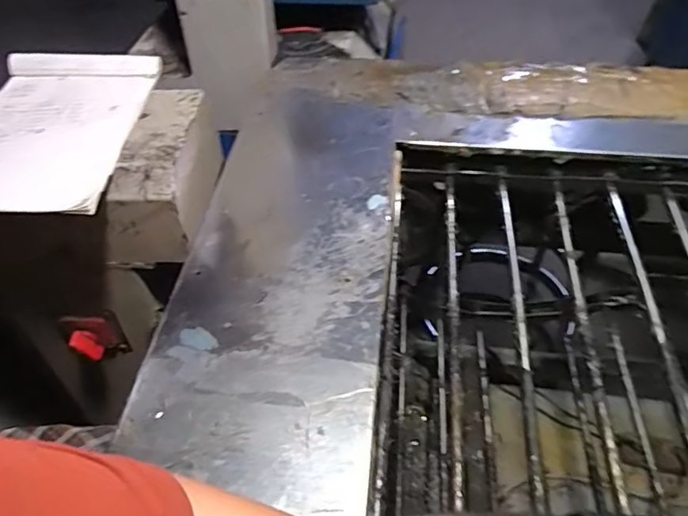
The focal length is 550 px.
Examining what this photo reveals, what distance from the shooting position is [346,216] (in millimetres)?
605

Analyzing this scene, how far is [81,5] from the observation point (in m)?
1.938

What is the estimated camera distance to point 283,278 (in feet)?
1.772

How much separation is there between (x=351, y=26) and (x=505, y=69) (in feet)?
1.121

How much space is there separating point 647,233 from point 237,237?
0.682 meters

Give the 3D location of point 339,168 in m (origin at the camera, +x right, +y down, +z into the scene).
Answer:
(-0.006, -0.108, 0.665)

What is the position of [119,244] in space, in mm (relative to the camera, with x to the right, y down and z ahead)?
(-252, -14, 606)

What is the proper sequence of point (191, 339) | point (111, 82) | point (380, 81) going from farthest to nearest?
point (380, 81)
point (111, 82)
point (191, 339)

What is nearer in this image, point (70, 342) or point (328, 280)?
point (328, 280)

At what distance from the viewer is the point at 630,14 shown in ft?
8.162

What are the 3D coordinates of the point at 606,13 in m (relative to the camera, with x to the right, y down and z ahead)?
(1.167, -1.090, 2.521)

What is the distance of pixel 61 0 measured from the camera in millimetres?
1913

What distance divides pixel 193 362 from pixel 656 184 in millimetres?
598

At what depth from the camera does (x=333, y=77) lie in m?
0.811

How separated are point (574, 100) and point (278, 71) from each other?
1.382 ft

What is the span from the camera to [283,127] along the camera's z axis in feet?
2.402

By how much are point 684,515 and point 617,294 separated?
0.468 m

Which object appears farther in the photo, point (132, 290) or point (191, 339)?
point (132, 290)

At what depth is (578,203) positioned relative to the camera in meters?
0.755

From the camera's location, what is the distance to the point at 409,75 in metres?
0.818

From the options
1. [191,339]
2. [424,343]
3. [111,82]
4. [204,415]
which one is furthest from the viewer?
[424,343]

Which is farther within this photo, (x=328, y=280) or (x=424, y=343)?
(x=424, y=343)

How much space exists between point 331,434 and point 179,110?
0.404 metres
